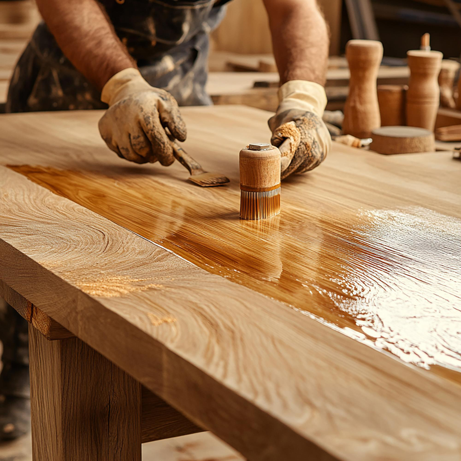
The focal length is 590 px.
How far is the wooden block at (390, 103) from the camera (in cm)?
218.0
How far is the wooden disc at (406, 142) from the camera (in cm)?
176.4
